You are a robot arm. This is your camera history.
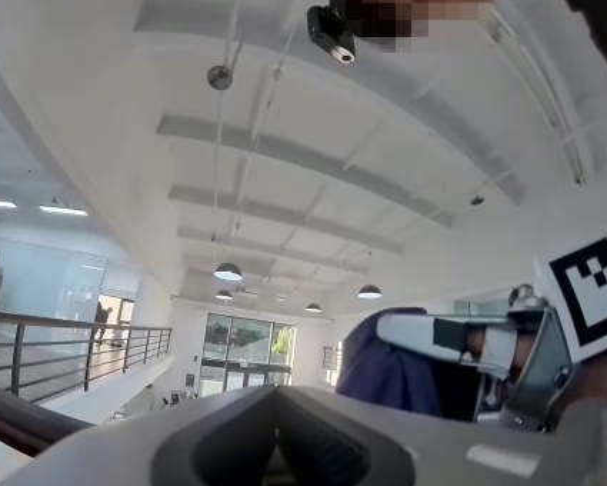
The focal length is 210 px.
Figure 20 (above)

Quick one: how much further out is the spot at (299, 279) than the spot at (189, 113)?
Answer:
4.22 m
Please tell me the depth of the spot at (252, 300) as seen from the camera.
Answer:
6.60 m
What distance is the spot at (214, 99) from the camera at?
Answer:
2.37 m
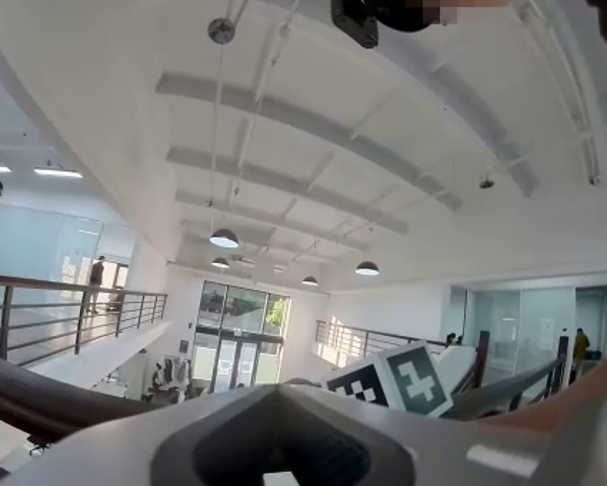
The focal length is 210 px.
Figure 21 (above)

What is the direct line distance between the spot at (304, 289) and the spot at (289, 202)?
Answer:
3.30 m
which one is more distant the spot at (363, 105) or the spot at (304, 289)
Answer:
the spot at (304, 289)
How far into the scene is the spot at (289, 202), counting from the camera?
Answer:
4.94 m
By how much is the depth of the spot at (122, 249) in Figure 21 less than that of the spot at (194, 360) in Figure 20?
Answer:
1.62 m
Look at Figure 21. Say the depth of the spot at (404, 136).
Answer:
2.95 m
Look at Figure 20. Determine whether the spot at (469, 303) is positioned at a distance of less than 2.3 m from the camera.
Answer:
no
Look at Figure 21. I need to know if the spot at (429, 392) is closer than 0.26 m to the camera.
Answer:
yes
